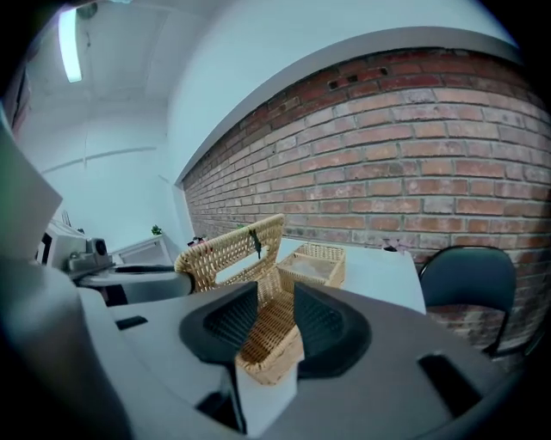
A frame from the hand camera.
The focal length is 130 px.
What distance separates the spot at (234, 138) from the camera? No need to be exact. Approximately 29 inches.
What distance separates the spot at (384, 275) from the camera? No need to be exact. Approximately 10 inches.
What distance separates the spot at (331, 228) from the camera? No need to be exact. Approximately 19 inches.
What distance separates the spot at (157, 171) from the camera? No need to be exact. Approximately 61 inches.
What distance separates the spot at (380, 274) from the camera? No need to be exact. Approximately 11 inches.
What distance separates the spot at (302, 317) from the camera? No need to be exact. Approximately 4 inches.
